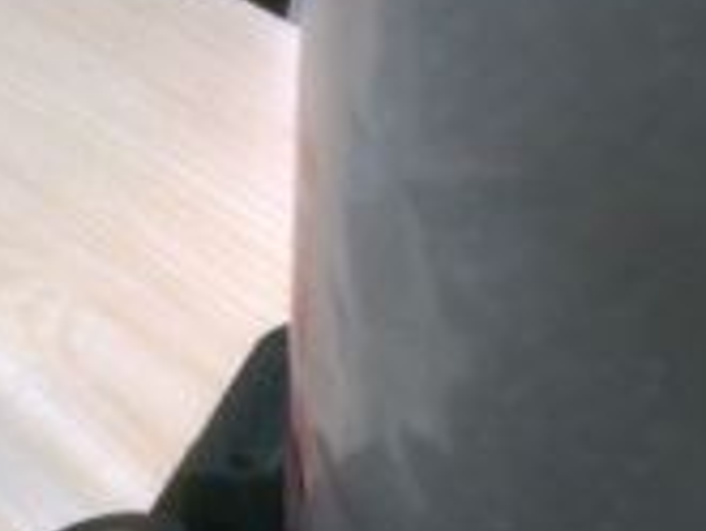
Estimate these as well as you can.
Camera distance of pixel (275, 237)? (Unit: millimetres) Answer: 393 millimetres
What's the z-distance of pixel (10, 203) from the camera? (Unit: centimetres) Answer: 37 centimetres
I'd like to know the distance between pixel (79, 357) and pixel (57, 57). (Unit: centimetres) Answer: 25 centimetres
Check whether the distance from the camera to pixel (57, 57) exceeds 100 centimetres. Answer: No
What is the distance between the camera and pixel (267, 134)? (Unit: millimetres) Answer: 482 millimetres
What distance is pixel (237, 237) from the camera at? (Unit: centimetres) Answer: 39 centimetres
